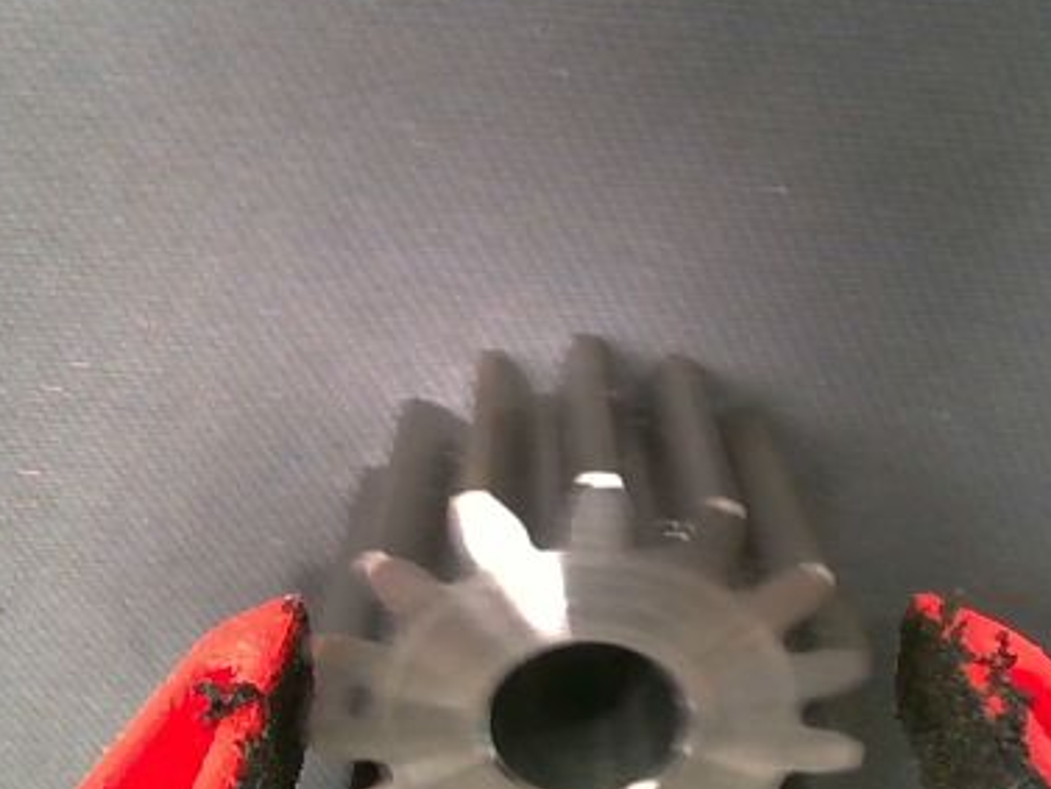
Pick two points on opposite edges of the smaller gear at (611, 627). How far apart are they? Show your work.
True size ≈ 4.0 cm
Edge pixels: (339, 617), (860, 637)
Size in the image = √((860 − 339)² + (637 − 617)²) = 521 px
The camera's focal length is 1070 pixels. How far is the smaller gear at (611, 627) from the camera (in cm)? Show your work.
Distance from the camera = focal length × true size ÷ size in the image = 1070 × 4.0 ÷ 521 = 8.2 cm
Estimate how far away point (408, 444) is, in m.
0.09
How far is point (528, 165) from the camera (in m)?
0.09
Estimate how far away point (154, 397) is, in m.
0.10
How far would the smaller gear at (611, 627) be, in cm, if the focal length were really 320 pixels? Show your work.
Distance from the camera = focal length × true size ÷ size in the image = 320 × 4.0 ÷ 521 = 2.5 cm
